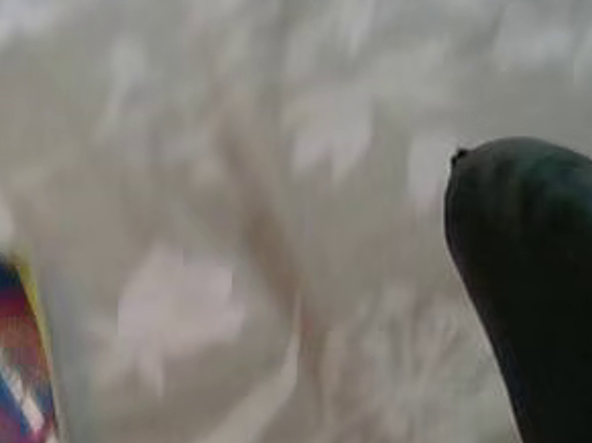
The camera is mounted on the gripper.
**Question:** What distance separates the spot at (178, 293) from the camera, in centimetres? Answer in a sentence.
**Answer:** The z-distance from the camera to the spot at (178, 293) is 26.5 cm.

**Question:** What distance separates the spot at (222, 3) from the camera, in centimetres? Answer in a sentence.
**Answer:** The z-distance from the camera to the spot at (222, 3) is 32.3 cm.

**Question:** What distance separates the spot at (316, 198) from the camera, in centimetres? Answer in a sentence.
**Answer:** The z-distance from the camera to the spot at (316, 198) is 28.2 cm.

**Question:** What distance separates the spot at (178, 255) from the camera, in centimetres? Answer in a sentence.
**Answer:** The z-distance from the camera to the spot at (178, 255) is 27.2 cm.

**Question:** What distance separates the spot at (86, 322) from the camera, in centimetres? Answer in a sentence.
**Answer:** The z-distance from the camera to the spot at (86, 322) is 25.9 cm.

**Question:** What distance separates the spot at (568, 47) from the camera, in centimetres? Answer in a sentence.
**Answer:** The z-distance from the camera to the spot at (568, 47) is 30.9 cm.

